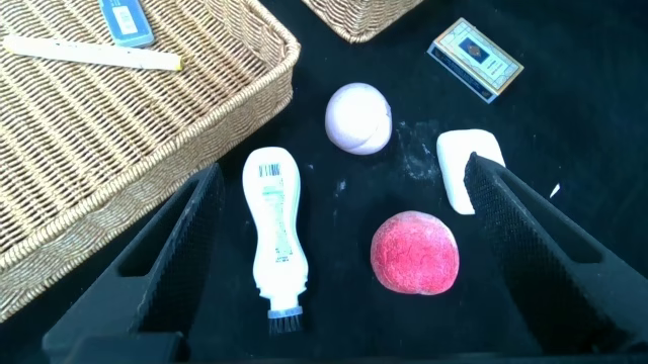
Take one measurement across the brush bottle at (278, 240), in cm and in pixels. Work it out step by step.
Real size: about 13.7 cm
Edges: (267, 147), (287, 316)
Apparent size = sqrt((287 - 267)^2 + (316 - 147)^2) = 170 px
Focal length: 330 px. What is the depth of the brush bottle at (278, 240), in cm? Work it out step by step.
Depth = focal length * real size / apparent size = 330 * 13.7 / 170 = 26.6 cm
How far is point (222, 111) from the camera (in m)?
0.251
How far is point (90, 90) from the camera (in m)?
0.302
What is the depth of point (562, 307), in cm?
7.4
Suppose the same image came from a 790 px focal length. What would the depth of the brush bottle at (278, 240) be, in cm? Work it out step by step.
Depth = focal length * real size / apparent size = 790 * 13.7 / 170 = 63.7 cm
